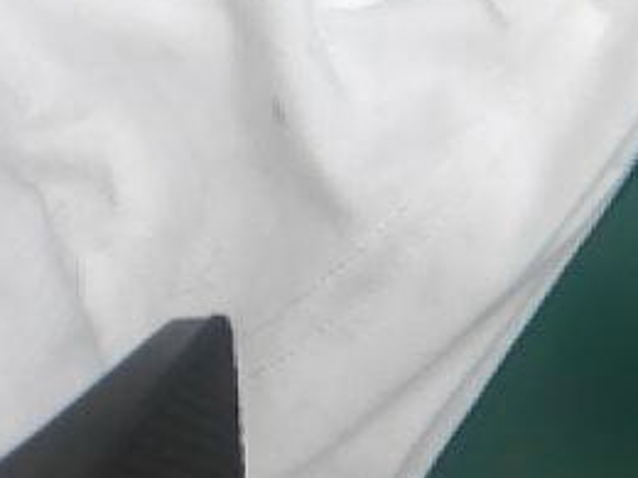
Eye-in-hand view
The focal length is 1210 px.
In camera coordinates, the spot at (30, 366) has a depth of 250 mm.
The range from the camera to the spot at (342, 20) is 220 mm.
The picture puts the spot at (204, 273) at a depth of 233 mm.
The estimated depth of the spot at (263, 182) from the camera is 229 mm.
